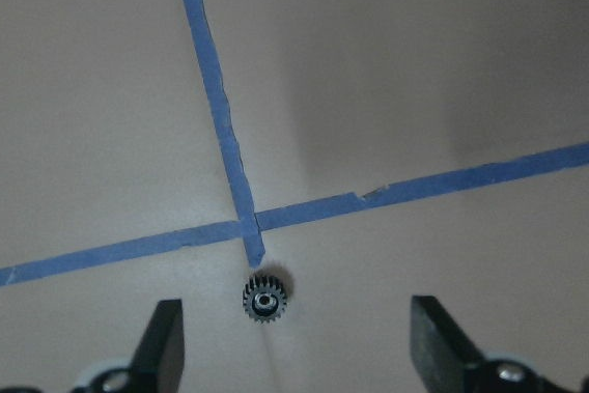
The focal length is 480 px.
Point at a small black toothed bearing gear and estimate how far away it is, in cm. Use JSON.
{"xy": [264, 297], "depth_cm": 24.3}
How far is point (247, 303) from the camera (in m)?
0.24
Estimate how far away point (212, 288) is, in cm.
25.1
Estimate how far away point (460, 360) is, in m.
0.11
